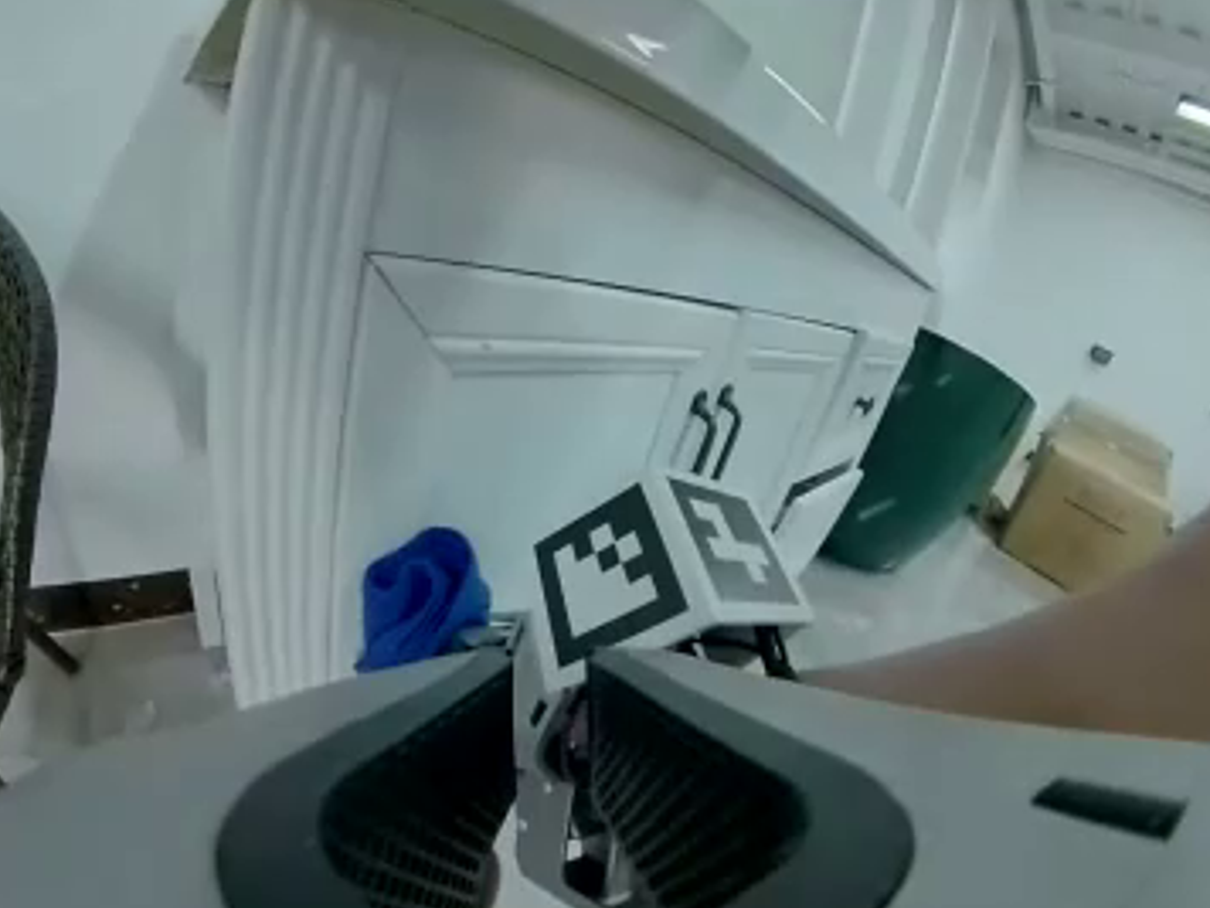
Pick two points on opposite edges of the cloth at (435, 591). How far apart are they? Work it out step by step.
Actual span ≈ 6.4 cm
Opposite edges: (366, 608), (485, 580)
Span in the image = sqrt((485 - 366)^2 + (608 - 580)^2) = 122 px
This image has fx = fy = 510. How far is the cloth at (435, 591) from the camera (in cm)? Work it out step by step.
Depth = focal length * actual span / span in the image = 510 * 6.4 / 122 = 26.8 cm
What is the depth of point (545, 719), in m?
0.168
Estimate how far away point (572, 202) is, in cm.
24.2
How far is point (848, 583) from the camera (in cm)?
125.4
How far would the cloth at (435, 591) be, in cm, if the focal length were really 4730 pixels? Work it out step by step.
Depth = focal length * actual span / span in the image = 4730 * 6.4 / 122 = 248.1 cm
